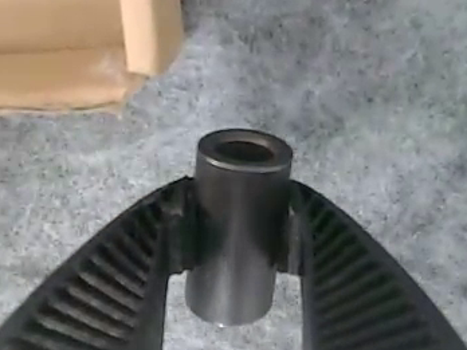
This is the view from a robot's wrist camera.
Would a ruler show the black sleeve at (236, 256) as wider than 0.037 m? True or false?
False

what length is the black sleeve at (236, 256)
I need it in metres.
About 0.040 m

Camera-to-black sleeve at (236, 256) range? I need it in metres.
About 0.118 m

